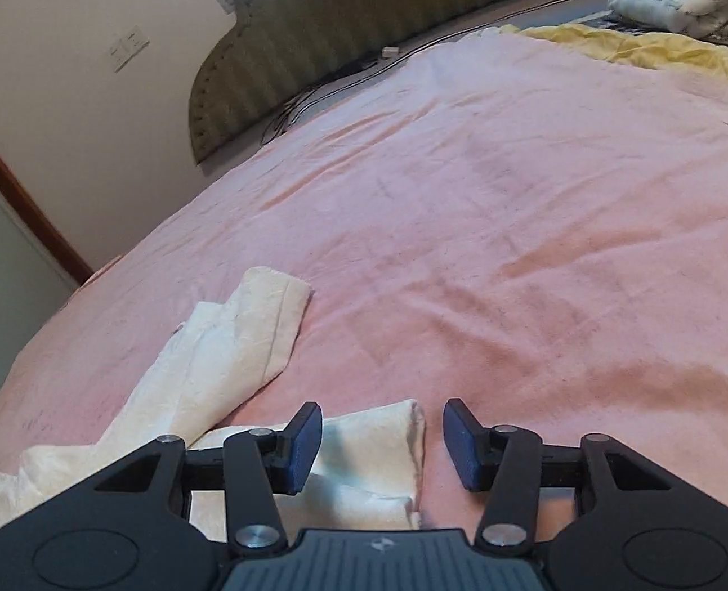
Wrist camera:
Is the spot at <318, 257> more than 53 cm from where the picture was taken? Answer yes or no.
no
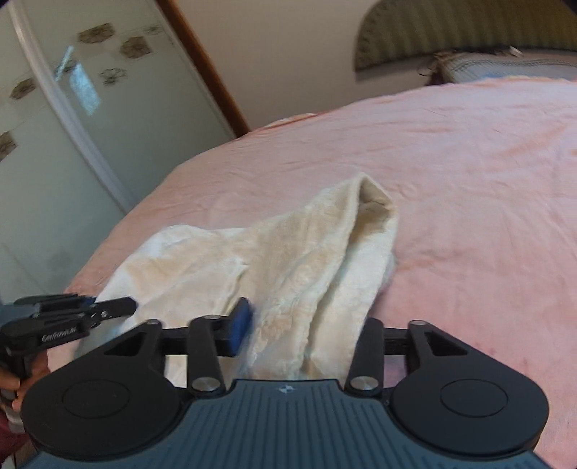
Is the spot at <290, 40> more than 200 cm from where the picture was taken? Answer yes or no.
no
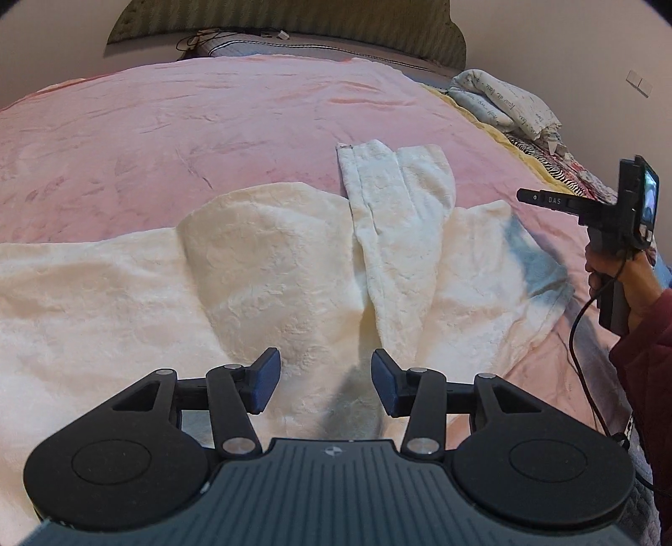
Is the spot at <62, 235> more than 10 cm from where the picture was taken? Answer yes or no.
yes
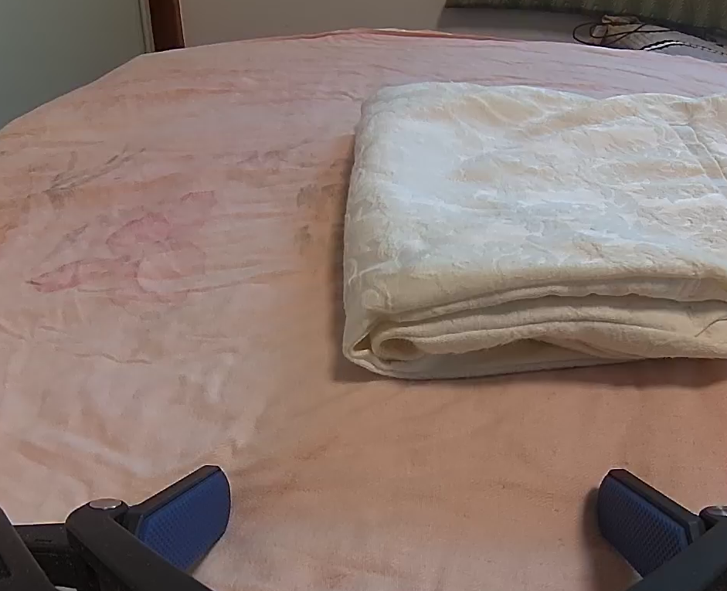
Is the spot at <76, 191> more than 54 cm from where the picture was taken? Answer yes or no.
no
